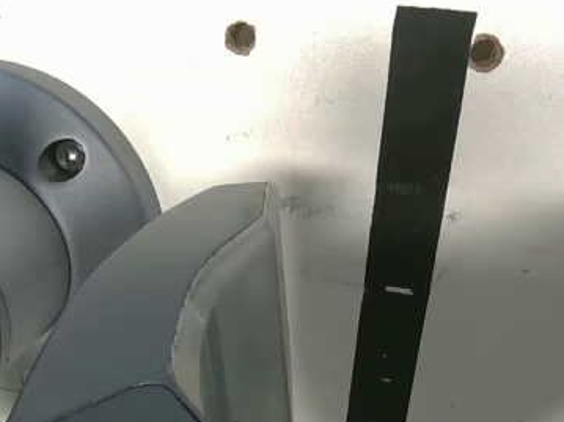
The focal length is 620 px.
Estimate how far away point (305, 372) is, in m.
0.209
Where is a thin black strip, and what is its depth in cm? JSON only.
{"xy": [429, 52], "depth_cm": 15.9}
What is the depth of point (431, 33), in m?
0.157
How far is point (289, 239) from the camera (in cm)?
18.9
